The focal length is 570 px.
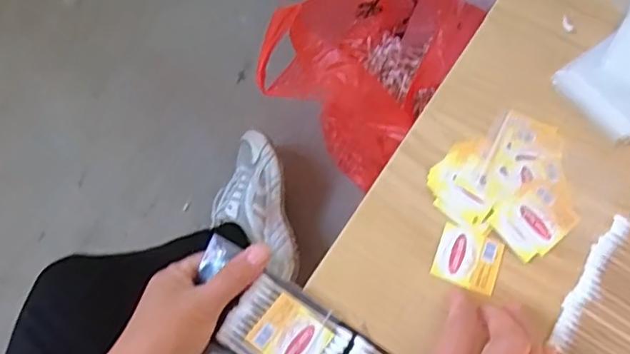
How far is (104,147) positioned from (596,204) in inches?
31.54

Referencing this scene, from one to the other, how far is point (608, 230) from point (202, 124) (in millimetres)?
716

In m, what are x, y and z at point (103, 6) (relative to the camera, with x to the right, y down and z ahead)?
(-0.405, -0.327, 1.087)

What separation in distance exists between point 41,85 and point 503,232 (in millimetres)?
912

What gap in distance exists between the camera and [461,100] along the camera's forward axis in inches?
17.10

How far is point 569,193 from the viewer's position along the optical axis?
413 millimetres

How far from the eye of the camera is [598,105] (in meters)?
0.431

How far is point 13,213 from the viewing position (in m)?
0.962

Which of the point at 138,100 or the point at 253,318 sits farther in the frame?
the point at 138,100

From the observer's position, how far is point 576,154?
42.6 centimetres

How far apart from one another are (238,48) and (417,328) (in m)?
0.814

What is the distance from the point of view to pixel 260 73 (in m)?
0.863

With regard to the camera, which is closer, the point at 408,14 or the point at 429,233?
the point at 429,233

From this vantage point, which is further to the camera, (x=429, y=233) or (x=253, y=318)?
(x=429, y=233)

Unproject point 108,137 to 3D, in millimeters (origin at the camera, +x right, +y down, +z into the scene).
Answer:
(-355, -68, 979)

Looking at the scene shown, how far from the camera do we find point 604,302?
15.04 inches

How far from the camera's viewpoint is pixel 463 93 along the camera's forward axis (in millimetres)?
436

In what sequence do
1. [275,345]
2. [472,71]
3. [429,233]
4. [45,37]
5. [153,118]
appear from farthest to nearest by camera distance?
[45,37], [153,118], [472,71], [429,233], [275,345]

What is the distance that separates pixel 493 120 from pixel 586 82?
79mm

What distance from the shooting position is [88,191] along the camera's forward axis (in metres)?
0.965

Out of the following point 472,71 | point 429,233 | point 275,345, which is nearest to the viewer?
point 275,345

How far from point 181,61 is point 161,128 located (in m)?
0.150

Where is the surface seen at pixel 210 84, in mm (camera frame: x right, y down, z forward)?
(-190, -168, 1032)
